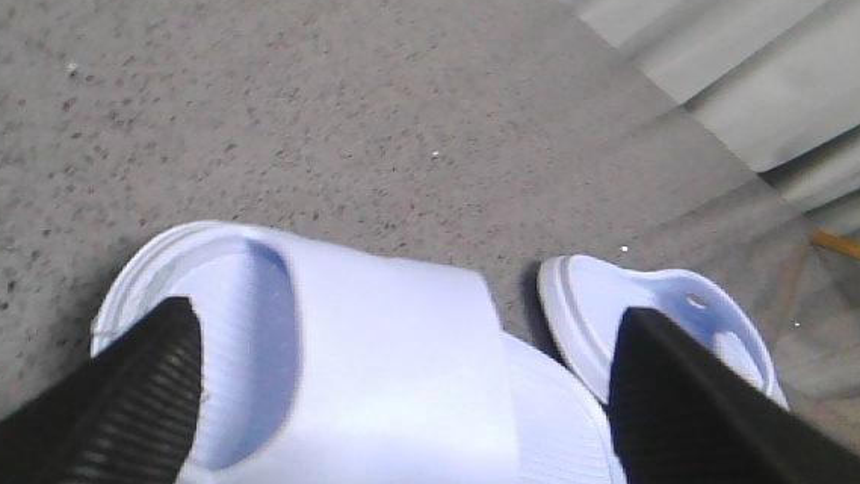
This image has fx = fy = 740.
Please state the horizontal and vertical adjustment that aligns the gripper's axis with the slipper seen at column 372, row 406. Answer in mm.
11 mm to the left, 72 mm down
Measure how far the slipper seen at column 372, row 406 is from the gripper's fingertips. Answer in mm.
105 mm
